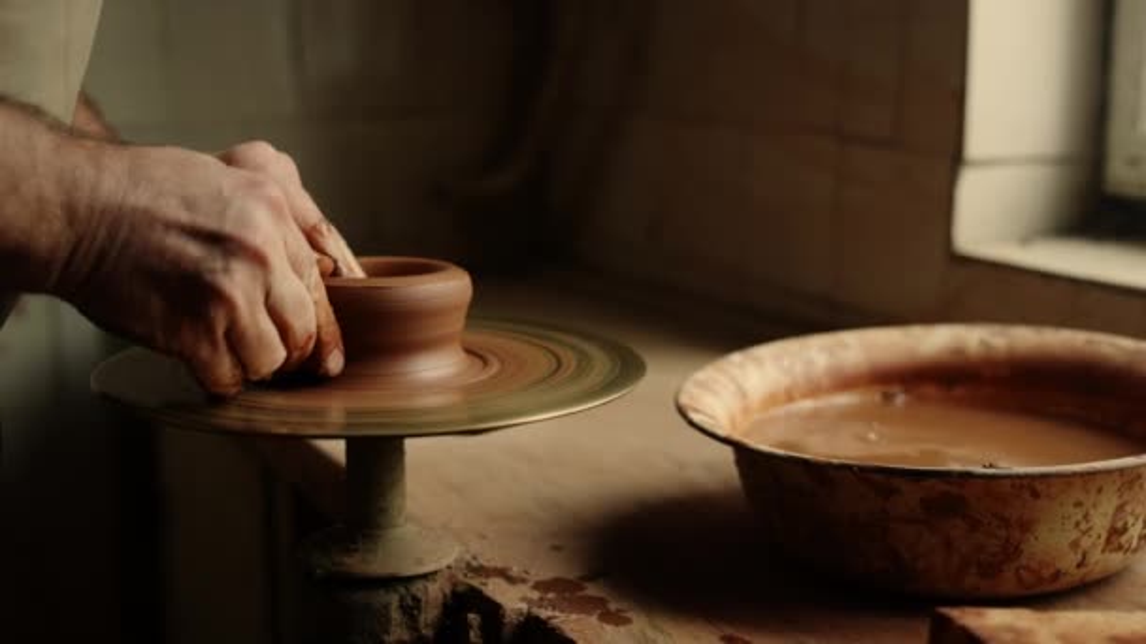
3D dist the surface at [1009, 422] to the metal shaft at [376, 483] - 0.4 m
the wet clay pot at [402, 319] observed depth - 1.3 m
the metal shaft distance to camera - 1.3 m
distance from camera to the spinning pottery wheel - 1.2 m
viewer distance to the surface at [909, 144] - 1.7 m
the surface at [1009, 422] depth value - 1.3 m
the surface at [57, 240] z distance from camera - 1.2 m
